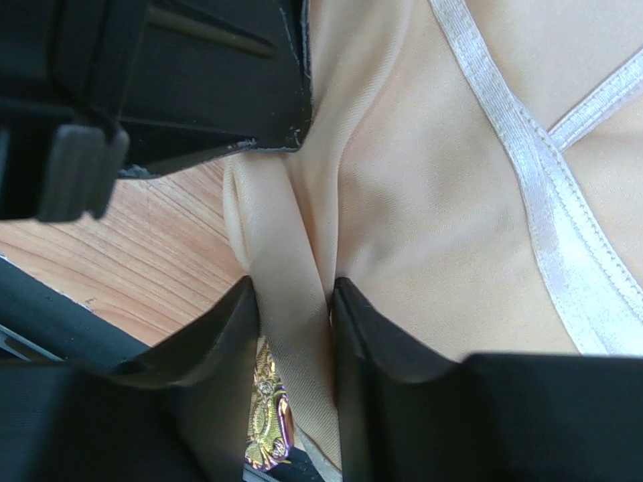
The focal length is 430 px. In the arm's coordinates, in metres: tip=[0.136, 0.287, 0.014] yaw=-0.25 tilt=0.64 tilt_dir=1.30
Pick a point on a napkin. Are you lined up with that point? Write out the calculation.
Napkin: at (435, 201)
Going straight down, the gripper lands at: (292, 289)
Offset right in the picture ≈ 0.048 m
Offset up in the picture ≈ 0.030 m
Picture right, in the arm's axes = (cos(yaw), sin(yaw)) = (cos(-0.25), sin(-0.25)) = (0.969, -0.247)
Picture up, in the arm's axes = (-sin(yaw), cos(yaw)) = (0.247, 0.969)
Move = offset right × picture right + offset up × picture up = 0.048 × (0.969, -0.247) + 0.030 × (0.247, 0.969) = (0.054, 0.017) m
Goal = tip + move = (0.136, 0.287) + (0.054, 0.017) = (0.190, 0.304) m
Length of the move = √(0.054² + 0.017²) = 0.057 m
Lined up (within 0.02 m)? 0.057 ≥ 0.02, so no
